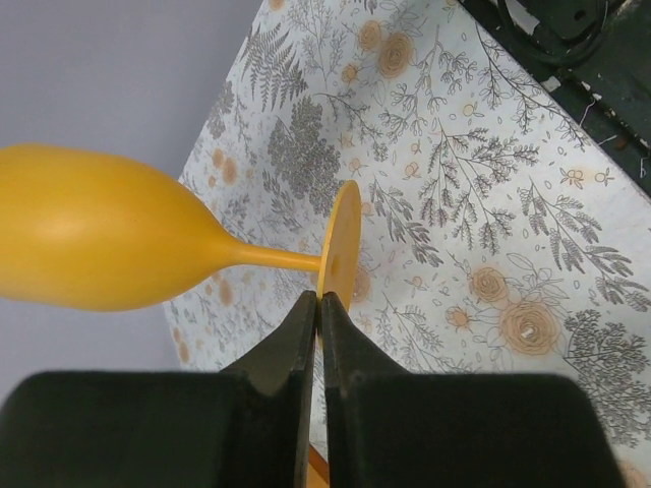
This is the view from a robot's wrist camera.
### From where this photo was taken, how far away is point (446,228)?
0.331 metres

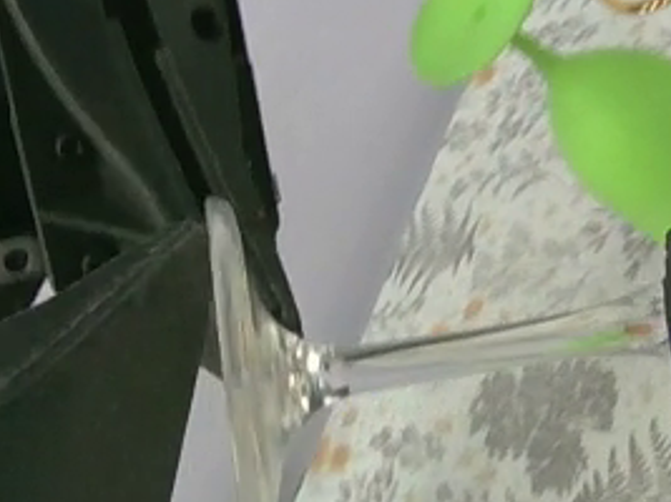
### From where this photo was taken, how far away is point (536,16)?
0.977 metres

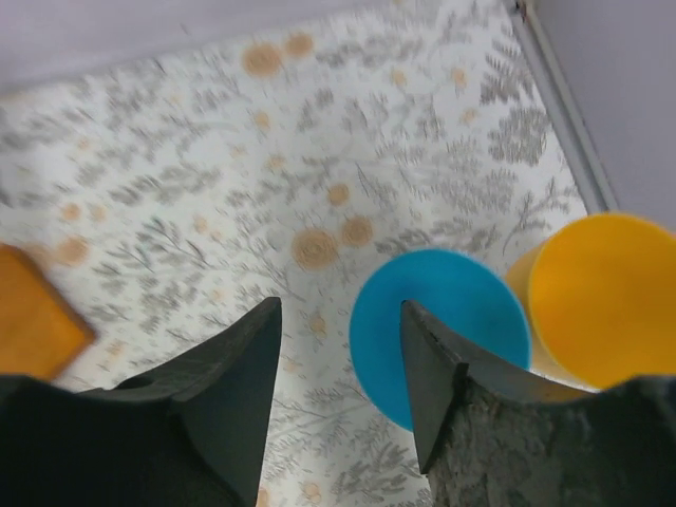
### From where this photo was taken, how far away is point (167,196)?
0.384 metres

